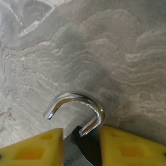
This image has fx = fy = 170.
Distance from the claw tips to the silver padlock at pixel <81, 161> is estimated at 0.014 m.
